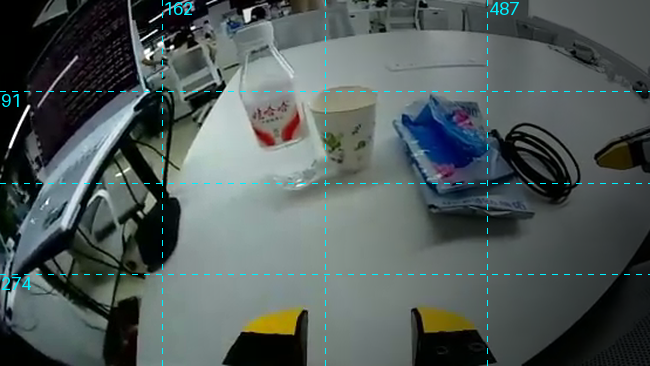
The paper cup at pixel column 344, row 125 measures 6 cm across.
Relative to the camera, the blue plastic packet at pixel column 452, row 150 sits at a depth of 25 cm.
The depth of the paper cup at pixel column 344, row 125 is 23 cm.
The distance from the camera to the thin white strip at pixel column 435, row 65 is 54 cm.
